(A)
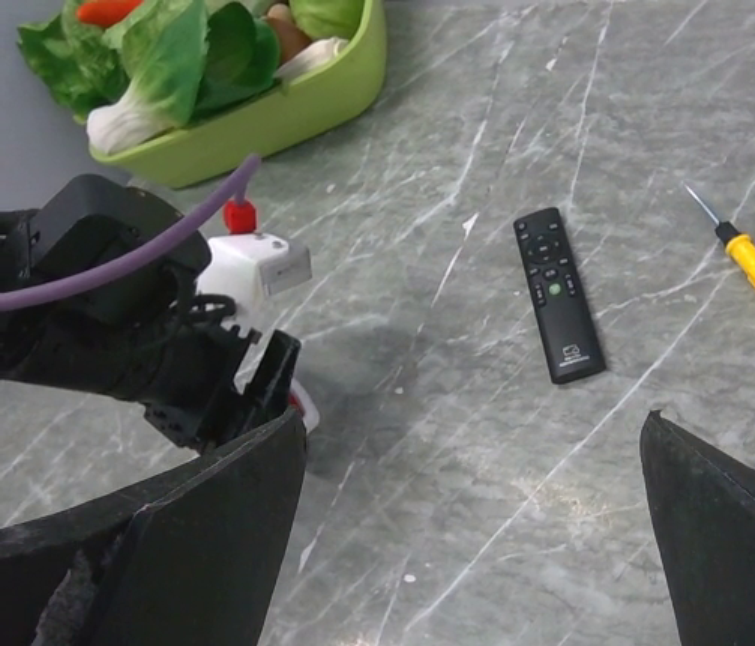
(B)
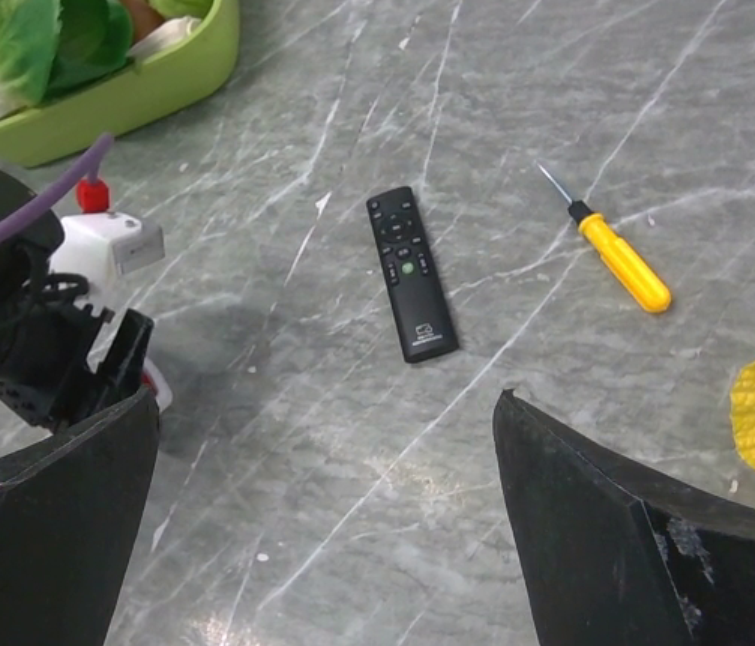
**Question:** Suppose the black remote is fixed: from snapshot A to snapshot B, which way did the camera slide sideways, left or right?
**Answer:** Right.

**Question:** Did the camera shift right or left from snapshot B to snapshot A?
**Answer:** Left.

